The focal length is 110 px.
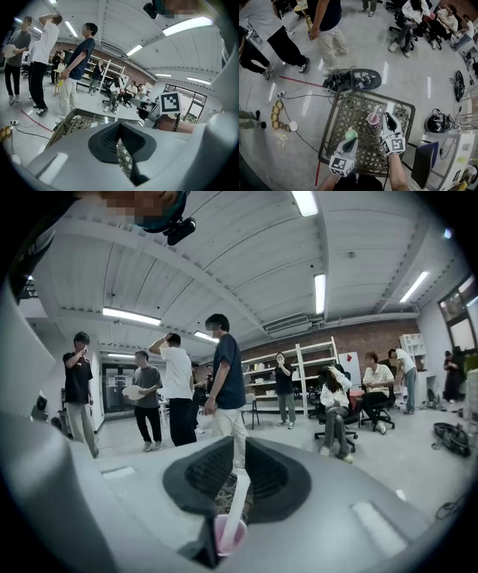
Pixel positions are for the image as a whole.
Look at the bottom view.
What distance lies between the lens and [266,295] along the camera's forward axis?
6.999 ft

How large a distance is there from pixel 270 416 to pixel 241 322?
2.971 metres

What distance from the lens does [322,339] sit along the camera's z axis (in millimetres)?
2995

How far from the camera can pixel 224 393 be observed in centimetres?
89.7

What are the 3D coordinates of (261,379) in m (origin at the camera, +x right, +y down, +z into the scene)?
(0.709, -0.070, 3.568)

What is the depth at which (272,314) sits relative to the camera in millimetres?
2885

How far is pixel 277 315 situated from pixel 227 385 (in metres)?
3.034

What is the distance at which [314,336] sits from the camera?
3.138 m

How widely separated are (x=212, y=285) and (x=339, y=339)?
3.742 metres

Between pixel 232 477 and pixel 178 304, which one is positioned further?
pixel 178 304

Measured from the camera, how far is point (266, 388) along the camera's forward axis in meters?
3.895

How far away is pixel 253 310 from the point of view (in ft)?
8.778

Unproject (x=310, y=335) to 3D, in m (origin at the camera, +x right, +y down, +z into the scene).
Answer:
(2.351, -1.527, 3.193)

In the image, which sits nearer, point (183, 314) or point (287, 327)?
point (183, 314)

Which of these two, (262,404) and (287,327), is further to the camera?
(262,404)

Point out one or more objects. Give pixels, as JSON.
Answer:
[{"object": "straw", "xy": [235, 504]}]

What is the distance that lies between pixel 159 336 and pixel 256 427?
162.04 inches

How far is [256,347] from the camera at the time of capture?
4377 mm
